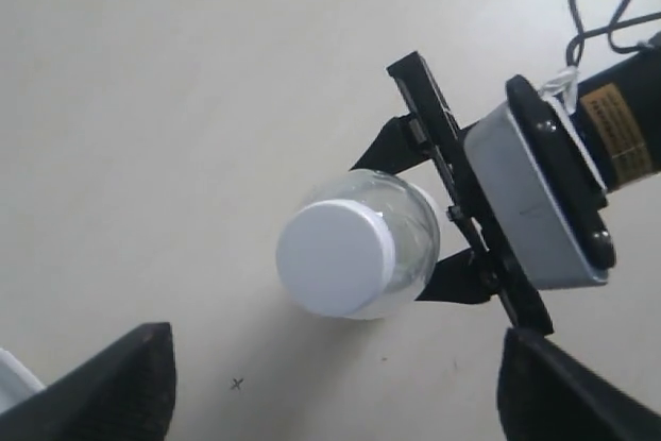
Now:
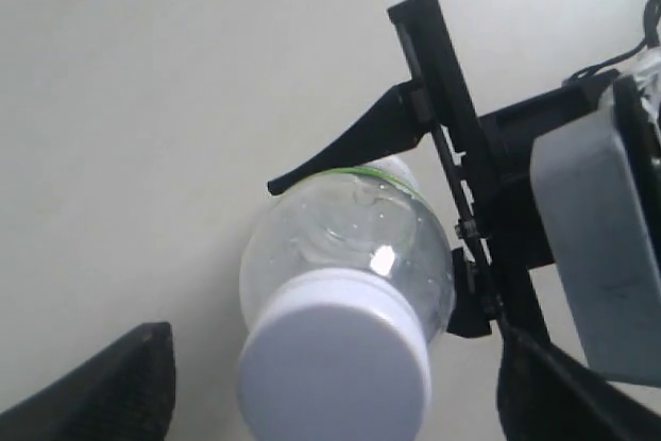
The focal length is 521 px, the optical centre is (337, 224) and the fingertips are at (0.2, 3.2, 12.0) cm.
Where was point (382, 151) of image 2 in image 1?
[390, 164]
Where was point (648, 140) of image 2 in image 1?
[531, 113]
